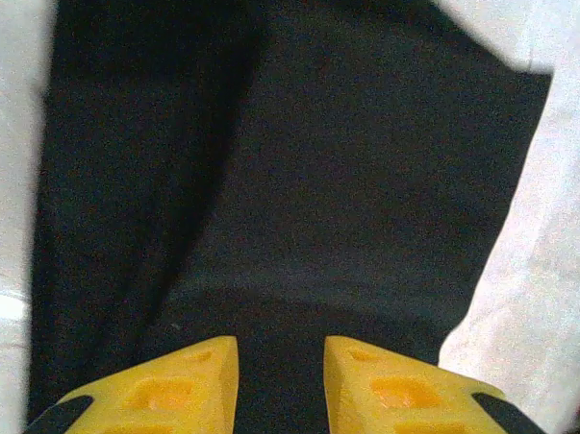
Query: Is the spot at pixel <362, 325> further back in the scene than the spot at pixel <76, 51>?
Result: Yes
Query: please estimate depth for the spot at pixel <291, 18>
(in centimeters) A rough figure will do. Write numbers in words.
Result: Thirteen centimetres
Query: Compute the depth of the spot at pixel <372, 24> in camera coordinates. (in centimeters) A rough figure will do. Write numbers in words.
Result: Fifteen centimetres
Query: Let me know the depth of the spot at pixel <313, 33>. (in centimeters) A rough figure will do. Write numbers in words.
Result: Fourteen centimetres
Query: Of the spot at pixel <541, 334> and the spot at pixel <557, 38>, which one is farther from the camera?
Result: The spot at pixel <541, 334>
